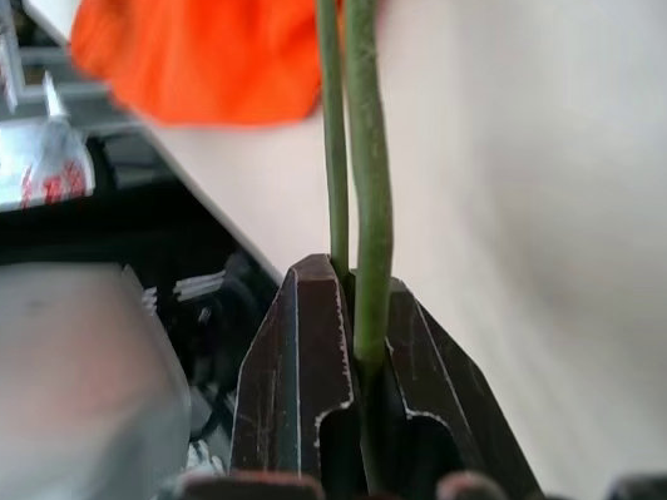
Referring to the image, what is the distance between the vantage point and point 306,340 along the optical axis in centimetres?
6.5

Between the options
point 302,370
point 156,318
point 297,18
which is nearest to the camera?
point 302,370

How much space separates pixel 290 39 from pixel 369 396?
0.150m

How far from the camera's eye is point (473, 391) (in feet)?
0.207

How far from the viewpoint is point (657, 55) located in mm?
103

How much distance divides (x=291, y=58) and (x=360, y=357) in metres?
0.145

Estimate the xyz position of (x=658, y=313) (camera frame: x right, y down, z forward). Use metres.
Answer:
(0.071, 0.014, 0.112)

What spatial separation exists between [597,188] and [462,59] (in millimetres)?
51

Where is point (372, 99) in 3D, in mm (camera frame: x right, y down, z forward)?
(5, -18, 59)

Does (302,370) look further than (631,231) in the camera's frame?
No

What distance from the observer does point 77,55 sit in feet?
1.110

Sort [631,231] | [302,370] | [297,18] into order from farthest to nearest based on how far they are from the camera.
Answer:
[297,18] > [631,231] > [302,370]

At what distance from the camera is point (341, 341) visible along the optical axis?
2.58 inches

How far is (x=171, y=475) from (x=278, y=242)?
0.184 metres

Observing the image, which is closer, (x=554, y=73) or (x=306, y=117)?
(x=554, y=73)

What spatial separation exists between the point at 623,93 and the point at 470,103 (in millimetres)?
39

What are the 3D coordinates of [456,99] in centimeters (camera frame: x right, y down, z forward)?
(3.5, -4.3, 14.2)

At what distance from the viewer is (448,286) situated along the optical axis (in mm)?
158

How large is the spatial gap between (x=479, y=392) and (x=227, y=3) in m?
0.186

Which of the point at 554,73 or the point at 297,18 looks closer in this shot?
the point at 554,73

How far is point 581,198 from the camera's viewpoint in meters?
0.120

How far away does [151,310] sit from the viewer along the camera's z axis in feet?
1.013

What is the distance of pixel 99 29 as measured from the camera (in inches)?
12.25
